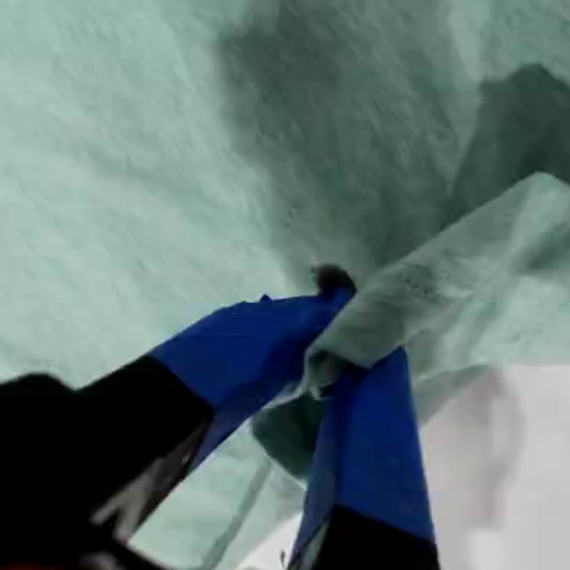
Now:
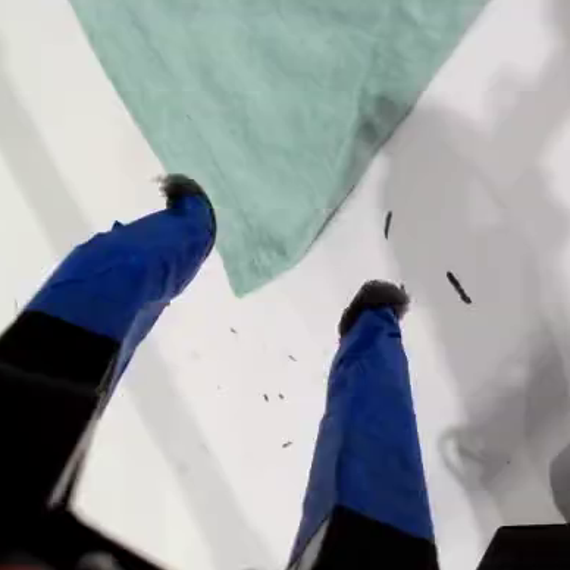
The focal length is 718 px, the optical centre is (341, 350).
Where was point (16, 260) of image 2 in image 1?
out of view
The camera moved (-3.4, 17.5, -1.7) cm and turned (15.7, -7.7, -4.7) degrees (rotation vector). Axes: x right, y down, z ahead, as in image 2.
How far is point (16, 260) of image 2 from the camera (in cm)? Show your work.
In image 1: out of view, so can't triangulate
Estimated depth ≈ 38.8 cm
